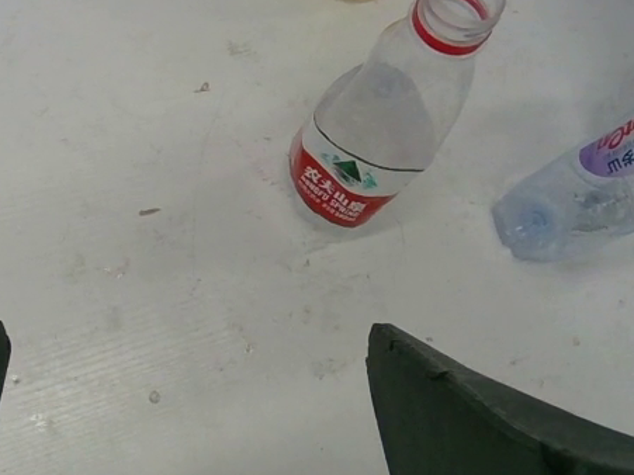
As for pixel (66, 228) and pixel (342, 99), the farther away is pixel (66, 228).
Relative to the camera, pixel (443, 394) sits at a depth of 10.6 cm.
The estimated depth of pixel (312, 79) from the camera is 41.6 cm.
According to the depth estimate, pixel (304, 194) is 35.4 cm from the camera.
